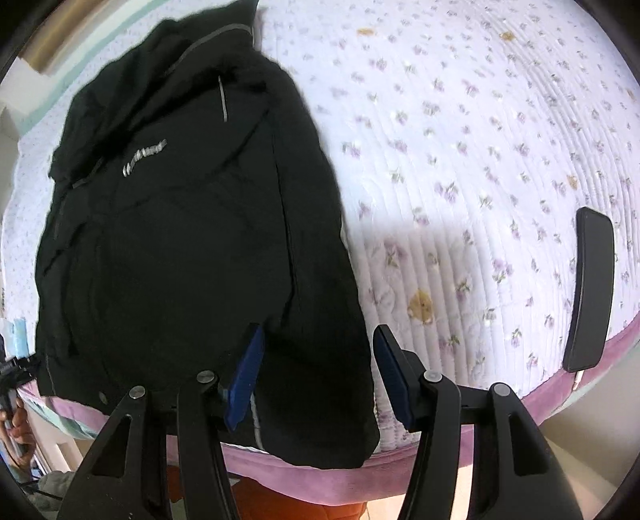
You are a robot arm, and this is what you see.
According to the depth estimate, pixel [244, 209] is 165 mm from the camera.
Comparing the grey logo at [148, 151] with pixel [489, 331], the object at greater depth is the grey logo at [148, 151].
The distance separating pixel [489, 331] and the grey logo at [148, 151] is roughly 328 mm.
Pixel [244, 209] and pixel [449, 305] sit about 158 mm from each other.
